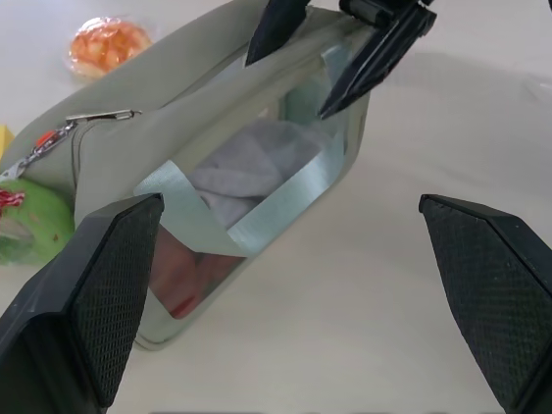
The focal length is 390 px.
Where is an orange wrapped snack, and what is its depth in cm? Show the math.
Position in the image: (105, 44)
Edge pixels: (71, 63), (135, 23)
Apparent span = √((135 - 71)² + (63 - 23)²) = 75 px
Actual span ≈ 8.7 cm
Distance from the camera = focal length × actual span / apparent span = 390 × 8.7 / 75 = 45.2 cm
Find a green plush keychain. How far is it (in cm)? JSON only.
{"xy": [5, 220], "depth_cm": 18.7}
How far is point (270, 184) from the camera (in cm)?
28.0
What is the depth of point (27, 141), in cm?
19.2
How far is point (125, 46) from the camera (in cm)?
43.0
